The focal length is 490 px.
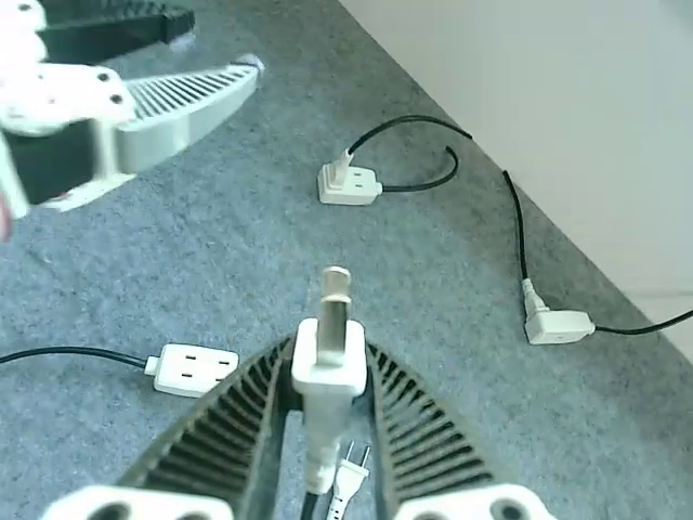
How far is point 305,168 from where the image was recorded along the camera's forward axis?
43.6 cm

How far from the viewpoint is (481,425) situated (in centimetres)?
39.4

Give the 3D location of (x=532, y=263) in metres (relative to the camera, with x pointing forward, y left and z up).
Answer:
(0.481, -0.169, -0.003)

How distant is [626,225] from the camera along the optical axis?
0.460 meters

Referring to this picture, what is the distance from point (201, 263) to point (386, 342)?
0.515 feet

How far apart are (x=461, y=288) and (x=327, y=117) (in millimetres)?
205

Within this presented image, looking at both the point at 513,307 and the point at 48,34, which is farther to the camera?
the point at 513,307

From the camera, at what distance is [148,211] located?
372 mm

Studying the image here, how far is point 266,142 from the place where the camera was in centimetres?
43.3

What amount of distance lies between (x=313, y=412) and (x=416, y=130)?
42.5 centimetres

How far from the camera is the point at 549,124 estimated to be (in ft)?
1.503

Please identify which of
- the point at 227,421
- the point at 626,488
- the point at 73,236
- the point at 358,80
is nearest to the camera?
the point at 227,421

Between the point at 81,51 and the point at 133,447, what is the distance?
0.774 feet

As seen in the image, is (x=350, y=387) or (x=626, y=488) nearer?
(x=350, y=387)

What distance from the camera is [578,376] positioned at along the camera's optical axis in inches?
17.52

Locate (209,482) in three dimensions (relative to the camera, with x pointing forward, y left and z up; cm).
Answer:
(8.1, 2.5, -3.7)

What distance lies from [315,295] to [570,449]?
250mm

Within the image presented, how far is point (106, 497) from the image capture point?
7.2 centimetres

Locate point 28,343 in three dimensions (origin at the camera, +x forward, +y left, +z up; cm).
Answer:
(31.3, 21.2, -5.3)

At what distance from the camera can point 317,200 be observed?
426 millimetres

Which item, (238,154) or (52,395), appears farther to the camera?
(238,154)

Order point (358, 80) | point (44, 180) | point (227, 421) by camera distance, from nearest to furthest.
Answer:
point (227, 421) < point (44, 180) < point (358, 80)

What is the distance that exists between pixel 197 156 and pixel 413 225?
0.197 m
